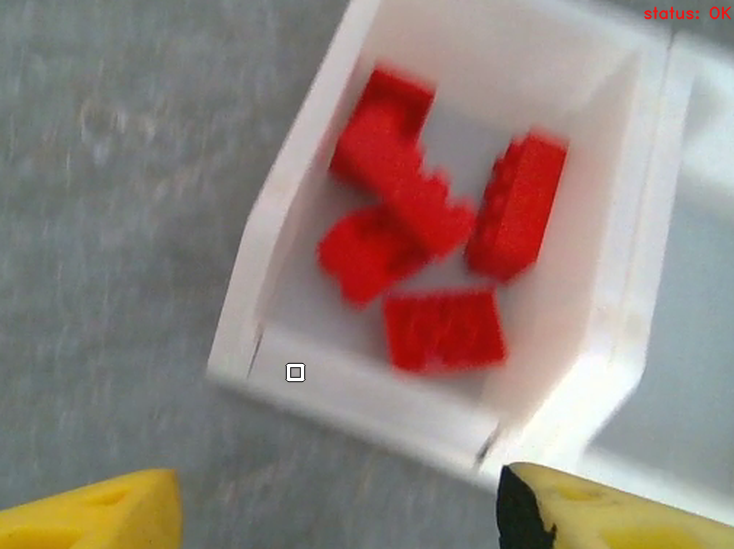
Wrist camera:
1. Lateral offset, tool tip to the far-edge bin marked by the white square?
left by 0.014 meters
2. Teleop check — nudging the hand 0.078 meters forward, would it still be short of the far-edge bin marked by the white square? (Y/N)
Y
